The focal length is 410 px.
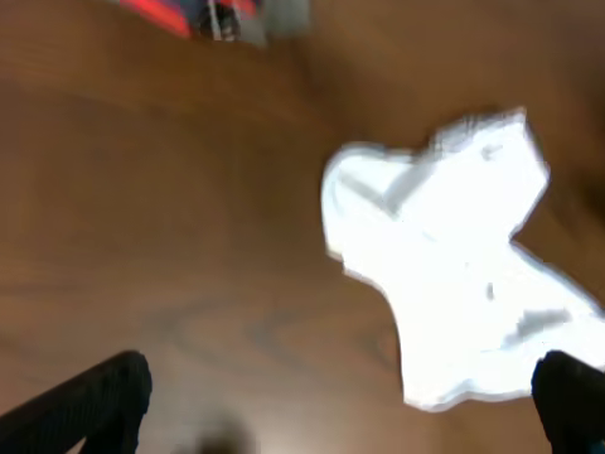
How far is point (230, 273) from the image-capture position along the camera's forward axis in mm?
414

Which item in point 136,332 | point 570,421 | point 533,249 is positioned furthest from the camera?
point 533,249

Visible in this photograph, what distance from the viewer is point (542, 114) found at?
0.48 m

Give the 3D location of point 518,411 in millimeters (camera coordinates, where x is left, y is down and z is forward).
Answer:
(-237, 203, 424)

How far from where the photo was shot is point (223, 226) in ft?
1.38

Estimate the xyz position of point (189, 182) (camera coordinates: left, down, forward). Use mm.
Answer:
(111, -45, 423)

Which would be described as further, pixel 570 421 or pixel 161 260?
pixel 161 260

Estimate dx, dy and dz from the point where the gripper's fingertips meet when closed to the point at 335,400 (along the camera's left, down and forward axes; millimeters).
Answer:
(-25, 139, 311)

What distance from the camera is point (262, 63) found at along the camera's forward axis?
45.0 cm

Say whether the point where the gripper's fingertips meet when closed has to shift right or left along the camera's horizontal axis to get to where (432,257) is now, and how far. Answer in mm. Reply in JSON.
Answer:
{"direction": "right", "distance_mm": 127}

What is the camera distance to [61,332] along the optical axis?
0.39m

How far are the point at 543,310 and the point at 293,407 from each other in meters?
0.29

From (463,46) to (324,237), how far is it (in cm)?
29.7

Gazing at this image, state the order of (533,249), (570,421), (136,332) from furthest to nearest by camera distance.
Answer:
1. (533,249)
2. (136,332)
3. (570,421)

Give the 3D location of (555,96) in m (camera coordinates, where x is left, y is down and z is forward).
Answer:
(-0.324, -0.168, 0.492)

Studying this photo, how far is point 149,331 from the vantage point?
39.8cm

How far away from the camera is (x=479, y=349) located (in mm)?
423

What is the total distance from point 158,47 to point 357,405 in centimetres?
42.0

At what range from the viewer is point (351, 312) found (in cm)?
42.1

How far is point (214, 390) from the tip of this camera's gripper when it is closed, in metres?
0.34

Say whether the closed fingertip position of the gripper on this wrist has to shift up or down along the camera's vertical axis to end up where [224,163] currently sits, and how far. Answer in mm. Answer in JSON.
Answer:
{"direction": "up", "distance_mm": 99}

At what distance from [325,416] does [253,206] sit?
0.729ft

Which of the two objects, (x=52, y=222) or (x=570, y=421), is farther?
(x=52, y=222)

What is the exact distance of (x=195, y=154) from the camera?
1.403ft

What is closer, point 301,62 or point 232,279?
point 232,279

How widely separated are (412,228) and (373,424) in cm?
20.1

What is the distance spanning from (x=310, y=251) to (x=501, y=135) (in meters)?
0.24
